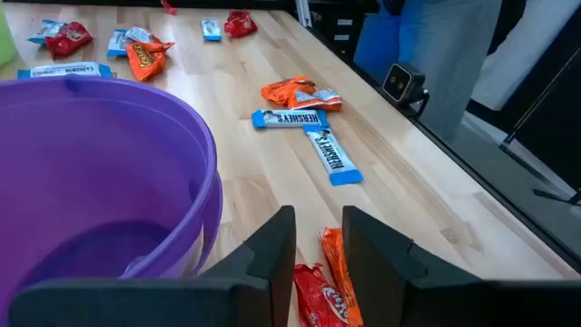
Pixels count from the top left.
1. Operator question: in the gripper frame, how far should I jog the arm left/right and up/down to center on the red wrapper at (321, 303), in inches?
0.3in right, 3.8in down
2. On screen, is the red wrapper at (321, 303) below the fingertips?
yes
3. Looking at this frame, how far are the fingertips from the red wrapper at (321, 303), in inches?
4.4in
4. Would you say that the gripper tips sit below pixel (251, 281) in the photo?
no
